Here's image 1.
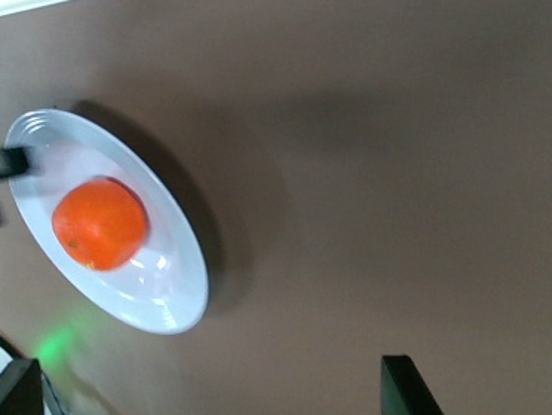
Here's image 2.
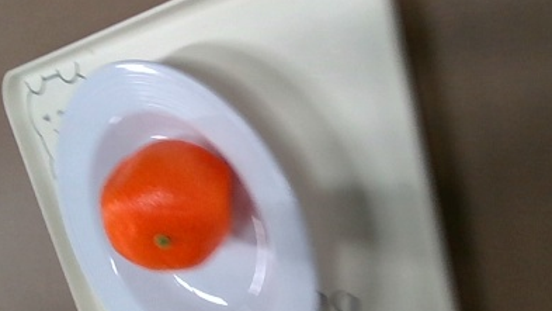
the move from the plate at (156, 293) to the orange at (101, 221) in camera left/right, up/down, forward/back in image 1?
3.1 centimeters to the left, 7.3 centimeters up, 7.0 centimeters back

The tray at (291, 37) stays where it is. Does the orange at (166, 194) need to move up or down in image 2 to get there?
up

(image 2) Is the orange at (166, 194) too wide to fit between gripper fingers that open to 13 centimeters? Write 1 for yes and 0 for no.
0

